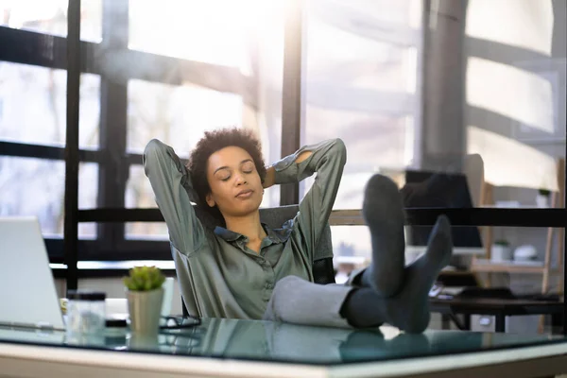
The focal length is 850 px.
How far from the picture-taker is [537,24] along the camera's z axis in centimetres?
376

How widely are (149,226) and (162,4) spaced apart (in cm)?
110

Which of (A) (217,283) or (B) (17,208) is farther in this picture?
(B) (17,208)

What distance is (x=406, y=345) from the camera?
155cm

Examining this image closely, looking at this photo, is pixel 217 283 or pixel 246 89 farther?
pixel 246 89

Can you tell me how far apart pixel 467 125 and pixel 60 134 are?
2.05 meters

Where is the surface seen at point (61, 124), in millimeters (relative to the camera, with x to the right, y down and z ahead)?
(-1104, -322, 4242)

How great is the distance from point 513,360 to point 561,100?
7.73 feet

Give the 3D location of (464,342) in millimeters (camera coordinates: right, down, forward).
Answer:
(348, 295, 1639)

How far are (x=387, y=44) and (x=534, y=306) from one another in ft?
4.79

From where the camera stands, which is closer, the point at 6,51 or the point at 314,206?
the point at 314,206

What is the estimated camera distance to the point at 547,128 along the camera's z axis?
390 cm

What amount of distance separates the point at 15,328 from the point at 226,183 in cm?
97

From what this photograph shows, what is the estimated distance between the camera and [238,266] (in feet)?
8.51

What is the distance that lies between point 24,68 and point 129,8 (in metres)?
0.60

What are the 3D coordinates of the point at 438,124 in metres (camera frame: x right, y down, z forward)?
(0.81, -0.34, 4.45)

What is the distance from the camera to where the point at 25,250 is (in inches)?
71.4

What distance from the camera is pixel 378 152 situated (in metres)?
4.14

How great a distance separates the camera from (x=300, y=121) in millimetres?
3854

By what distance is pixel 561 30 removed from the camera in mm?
3621

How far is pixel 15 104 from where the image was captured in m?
4.23
